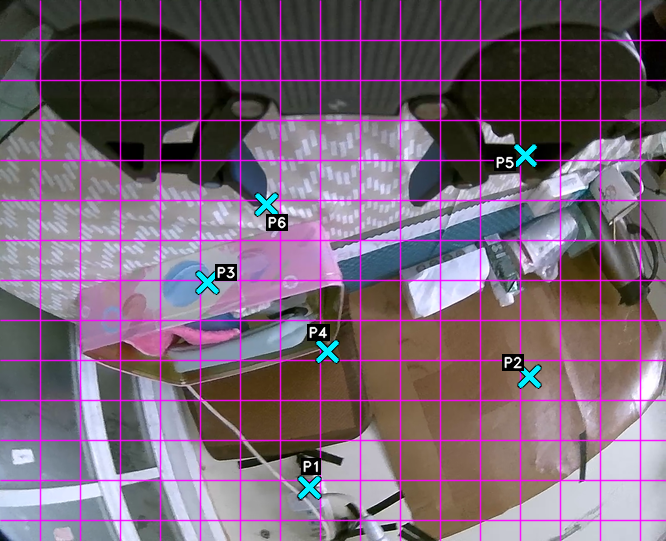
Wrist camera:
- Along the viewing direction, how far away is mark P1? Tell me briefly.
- 0.462 m or so.
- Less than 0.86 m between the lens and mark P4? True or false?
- True
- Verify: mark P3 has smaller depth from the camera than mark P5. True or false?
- False
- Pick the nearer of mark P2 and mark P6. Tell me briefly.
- The closer one is mark P6.
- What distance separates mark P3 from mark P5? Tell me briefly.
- I'd say 0.261 m.
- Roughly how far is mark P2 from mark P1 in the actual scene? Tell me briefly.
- That's roughly 0.468 m.
